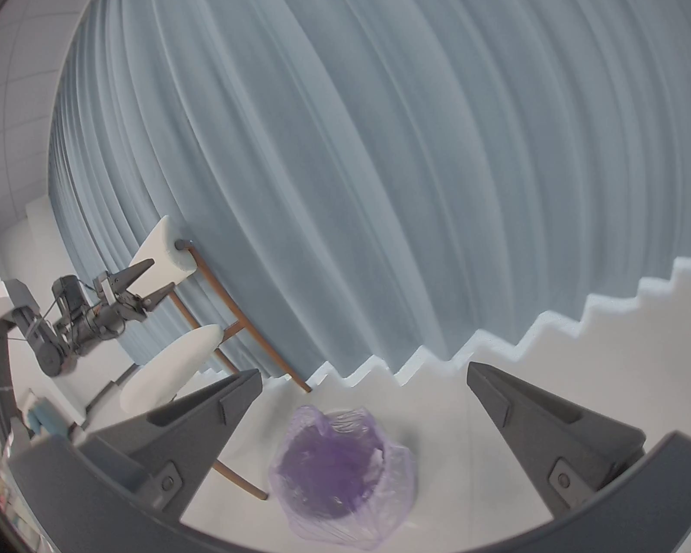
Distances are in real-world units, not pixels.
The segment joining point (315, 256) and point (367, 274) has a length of 7.3 inches.
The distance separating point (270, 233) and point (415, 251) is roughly 15.9 inches.
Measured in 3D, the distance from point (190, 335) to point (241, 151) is 23.6 inches.
